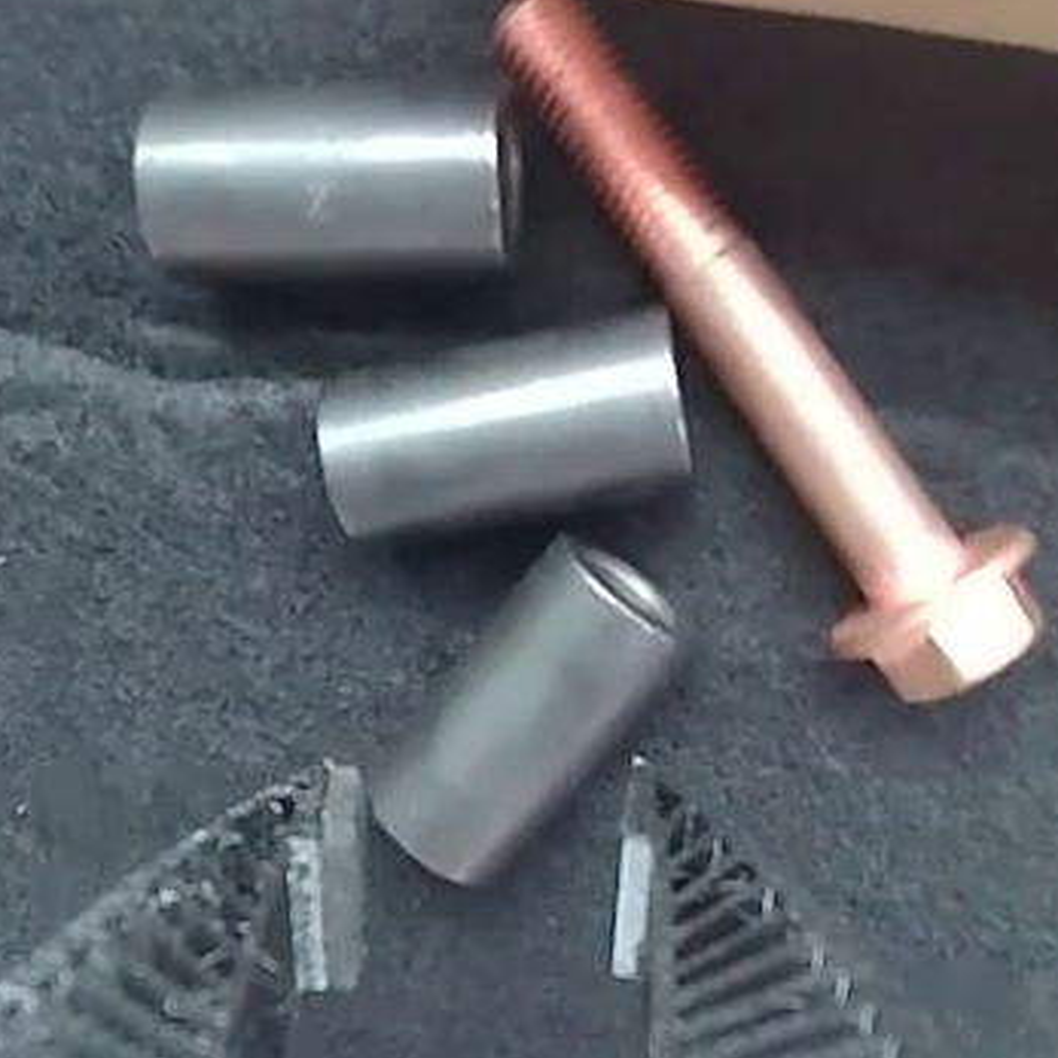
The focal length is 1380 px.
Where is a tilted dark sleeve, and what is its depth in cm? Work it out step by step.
Pixel: (529, 705)
Opposite edges: (408, 855), (643, 574)
Size in pixels = √((643 − 408)² + (855 − 574)²) = 366 px
True size ≈ 3.9 cm
Distance from the camera = focal length × true size ÷ size in pixels = 1380 × 3.9 ÷ 366 = 14.7 cm
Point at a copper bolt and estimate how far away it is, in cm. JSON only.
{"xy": [757, 358], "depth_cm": 13.6}
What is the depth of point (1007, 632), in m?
0.132
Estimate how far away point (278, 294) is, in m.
0.152
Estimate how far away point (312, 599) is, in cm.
16.2
